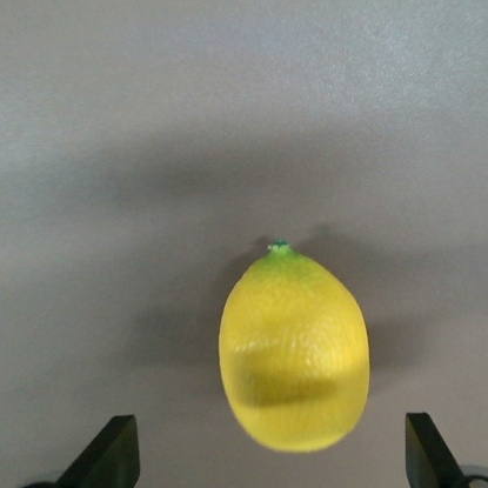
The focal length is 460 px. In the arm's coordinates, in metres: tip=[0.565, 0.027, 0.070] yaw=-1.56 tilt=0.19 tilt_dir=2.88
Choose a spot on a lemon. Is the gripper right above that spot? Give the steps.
Lemon: pixel (294, 354)
Where the gripper would land: (276, 399)
Gap right in the image: about 0.007 m
Gap up in the image: about 0.018 m
Image right, in the arm's axes = (cos(yaw), sin(yaw)) = (cos(-1.56), sin(-1.56)) = (0.011, -1.000)
Image up, in the arm's axes = (-sin(yaw), cos(yaw)) = (1.000, 0.011)
Move = gap right * image right + gap up * image up = 0.007 * (0.011, -1.000) + 0.018 * (1.000, 0.011) = (0.018, -0.007) m
Goal = tip + move = (0.565, 0.027) + (0.018, -0.007) = (0.583, 0.020) m
Distance to move = sqrt(0.018^2 + (-0.007)^2) = 0.019 m
Lined up (within 0.02 m)? 0.019 < 0.02, so yes
